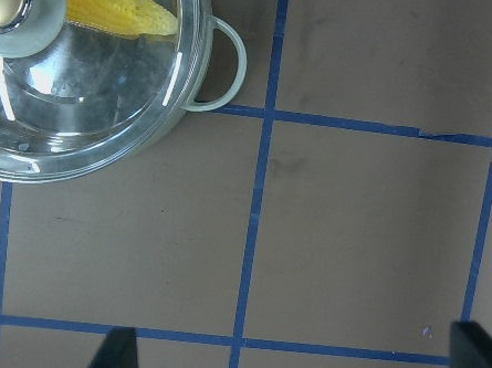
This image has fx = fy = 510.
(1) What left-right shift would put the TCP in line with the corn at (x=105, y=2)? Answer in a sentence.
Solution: With respect to the gripper tips, the lateral displacement of the corn at (x=105, y=2) is 4.9 inches left.
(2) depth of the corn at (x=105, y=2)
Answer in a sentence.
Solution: The photo places the corn at (x=105, y=2) at a depth of 15.5 inches.
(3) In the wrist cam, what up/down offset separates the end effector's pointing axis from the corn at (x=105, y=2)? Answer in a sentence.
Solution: The gripper's vertical error to the corn at (x=105, y=2), expressed in its own frame, is 5.8 inches up.
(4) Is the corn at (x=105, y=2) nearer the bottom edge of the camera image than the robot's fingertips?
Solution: No.
